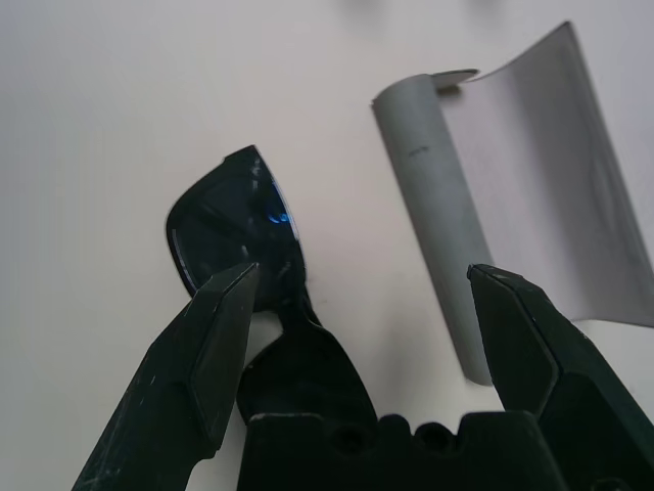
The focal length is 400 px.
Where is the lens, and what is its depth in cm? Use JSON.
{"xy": [241, 220], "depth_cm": 16.7}
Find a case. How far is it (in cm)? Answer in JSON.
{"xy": [510, 194], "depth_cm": 22.8}
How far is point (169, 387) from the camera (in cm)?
7.5
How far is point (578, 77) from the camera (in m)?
0.190
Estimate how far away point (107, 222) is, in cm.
16.2
